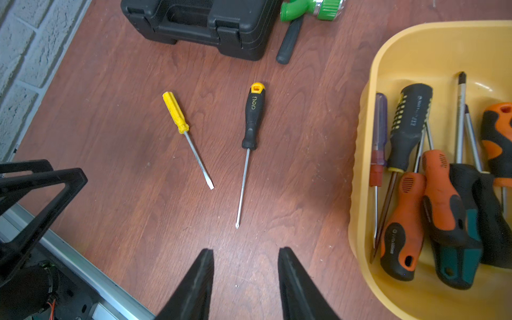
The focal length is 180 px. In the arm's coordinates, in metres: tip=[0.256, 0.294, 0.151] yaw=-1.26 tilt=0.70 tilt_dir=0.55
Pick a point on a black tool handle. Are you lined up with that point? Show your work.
Black tool handle: at (288, 41)
Spot straight below the gripper: (270, 224)
Gap right in the image ≈ 0.032 m
Gap up in the image ≈ 0.239 m
Image right, in the arm's axes = (cos(yaw), sin(yaw)) = (cos(-1.26), sin(-1.26)) = (0.306, -0.952)
Image up, in the arm's axes = (-sin(yaw), cos(yaw)) = (0.952, 0.306)
Move = gap right × image right + gap up × image up = 0.032 × (0.306, -0.952) + 0.239 × (0.952, 0.306) = (0.237, 0.043) m
Target = tip + move = (0.256, 0.294) + (0.237, 0.043) = (0.493, 0.337) m
Distance to move = √(0.237² + 0.043²) = 0.241 m
Lined up (within 0.02 m)? 0.241 ≥ 0.02, so no
